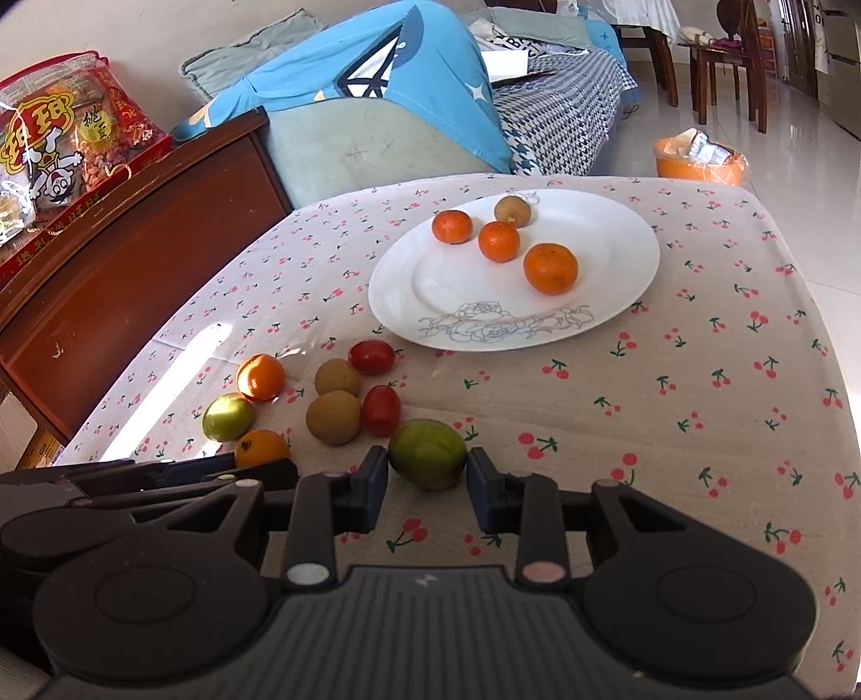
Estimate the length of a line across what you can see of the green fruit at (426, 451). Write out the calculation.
True size ≈ 2.6 cm
Edge pixels: (413, 483), (440, 422)
Size in pixels = √((440 - 413)² + (483 - 422)²) = 67 px
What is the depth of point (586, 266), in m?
0.243
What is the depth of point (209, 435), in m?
0.221
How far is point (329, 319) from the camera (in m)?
0.298
